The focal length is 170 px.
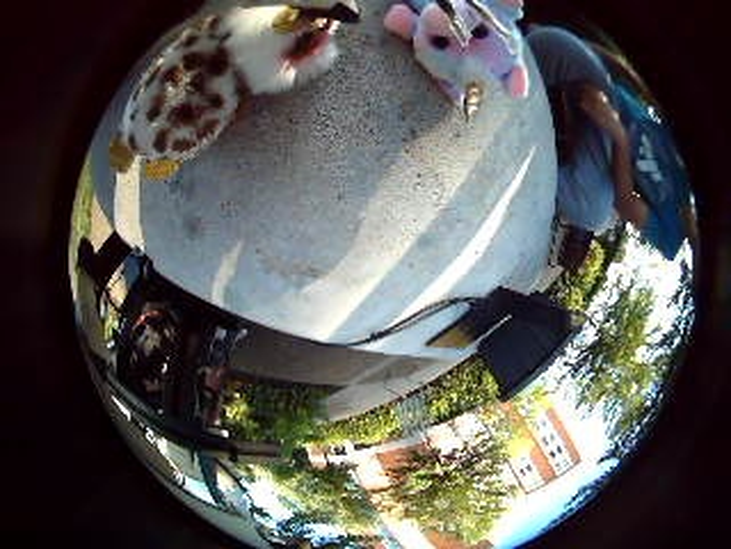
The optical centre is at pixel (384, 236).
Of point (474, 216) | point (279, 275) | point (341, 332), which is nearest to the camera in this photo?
point (279, 275)

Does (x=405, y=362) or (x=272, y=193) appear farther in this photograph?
(x=405, y=362)

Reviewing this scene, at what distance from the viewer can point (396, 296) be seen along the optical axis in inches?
9.94

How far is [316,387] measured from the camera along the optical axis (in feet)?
5.433

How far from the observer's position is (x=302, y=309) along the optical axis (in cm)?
21.0

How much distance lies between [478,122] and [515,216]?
7.48 inches

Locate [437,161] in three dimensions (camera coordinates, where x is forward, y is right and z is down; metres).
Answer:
(0.152, 0.056, -0.092)

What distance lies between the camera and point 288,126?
0.320 ft

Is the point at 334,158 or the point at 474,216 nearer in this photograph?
the point at 334,158

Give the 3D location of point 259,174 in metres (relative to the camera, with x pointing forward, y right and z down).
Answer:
(0.109, -0.095, -0.062)

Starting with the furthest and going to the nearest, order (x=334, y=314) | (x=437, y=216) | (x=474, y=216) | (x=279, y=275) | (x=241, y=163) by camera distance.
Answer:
(x=334, y=314)
(x=474, y=216)
(x=437, y=216)
(x=279, y=275)
(x=241, y=163)

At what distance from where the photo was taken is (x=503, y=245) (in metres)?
0.287

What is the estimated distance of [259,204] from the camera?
0.122m

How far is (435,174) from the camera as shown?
16.0 centimetres

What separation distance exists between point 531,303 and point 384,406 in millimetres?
5074

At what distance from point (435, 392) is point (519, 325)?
12.379ft

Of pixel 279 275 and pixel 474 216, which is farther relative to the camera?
pixel 474 216

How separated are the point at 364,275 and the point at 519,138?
28.8cm

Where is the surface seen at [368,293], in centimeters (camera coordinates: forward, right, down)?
(23.0, -1.6, 5.4)

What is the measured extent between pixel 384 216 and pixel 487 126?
0.160 meters

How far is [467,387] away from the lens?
2817 mm

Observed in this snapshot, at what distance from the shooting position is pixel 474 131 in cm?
14.4

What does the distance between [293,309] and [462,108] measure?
302 millimetres
